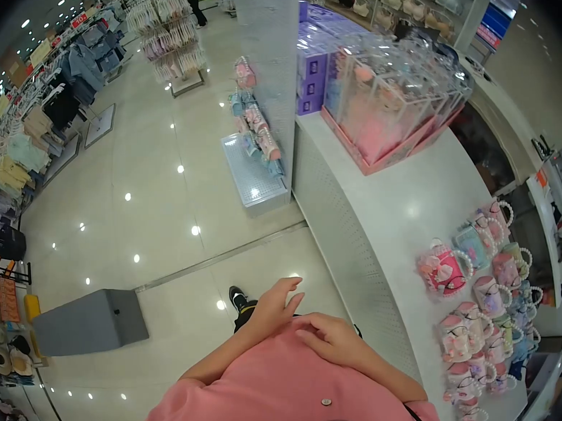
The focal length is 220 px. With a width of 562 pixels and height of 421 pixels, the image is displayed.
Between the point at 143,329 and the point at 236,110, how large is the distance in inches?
69.11

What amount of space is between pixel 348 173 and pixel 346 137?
118mm

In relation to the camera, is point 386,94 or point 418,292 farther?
point 418,292

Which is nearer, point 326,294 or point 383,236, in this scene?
point 383,236

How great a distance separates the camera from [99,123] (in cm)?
244.4

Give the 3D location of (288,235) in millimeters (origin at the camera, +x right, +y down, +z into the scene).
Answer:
(47, 165, 1472)

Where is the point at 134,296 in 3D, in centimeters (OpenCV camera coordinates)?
(-116.9, 66.2, 137.4)

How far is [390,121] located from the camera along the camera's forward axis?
0.457 m

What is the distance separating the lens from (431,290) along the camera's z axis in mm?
516

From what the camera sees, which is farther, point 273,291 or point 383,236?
point 383,236

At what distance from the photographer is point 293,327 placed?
1.177ft

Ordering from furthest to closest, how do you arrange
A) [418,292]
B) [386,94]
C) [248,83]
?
[248,83], [418,292], [386,94]

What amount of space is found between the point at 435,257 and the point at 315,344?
404 millimetres

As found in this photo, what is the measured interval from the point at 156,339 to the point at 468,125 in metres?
3.706

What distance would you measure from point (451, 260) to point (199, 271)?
1489mm

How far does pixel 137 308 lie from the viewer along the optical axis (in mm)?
1333

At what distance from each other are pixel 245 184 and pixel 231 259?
1.717 feet

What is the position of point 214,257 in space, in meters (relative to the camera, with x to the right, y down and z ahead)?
(-0.477, 0.332, 1.512)

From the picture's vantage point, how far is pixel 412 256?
1.912ft

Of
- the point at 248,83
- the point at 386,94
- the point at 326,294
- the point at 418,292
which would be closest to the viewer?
the point at 386,94

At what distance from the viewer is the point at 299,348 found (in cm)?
31.2

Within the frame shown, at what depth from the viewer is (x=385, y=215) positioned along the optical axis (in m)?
0.626

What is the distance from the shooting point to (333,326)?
313 mm
